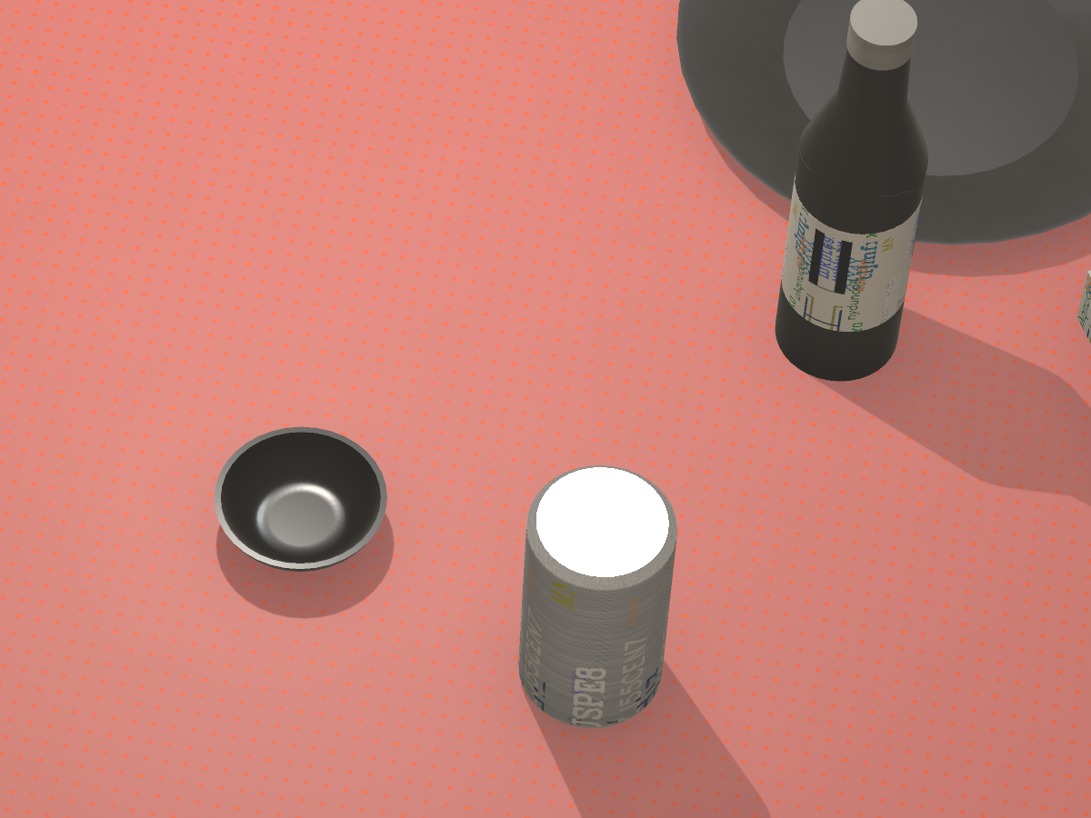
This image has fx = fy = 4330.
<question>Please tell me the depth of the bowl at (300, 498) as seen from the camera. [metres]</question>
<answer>2.04 m</answer>
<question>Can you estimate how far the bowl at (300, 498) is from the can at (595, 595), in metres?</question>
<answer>0.21 m</answer>
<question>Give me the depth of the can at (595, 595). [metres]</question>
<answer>1.88 m</answer>
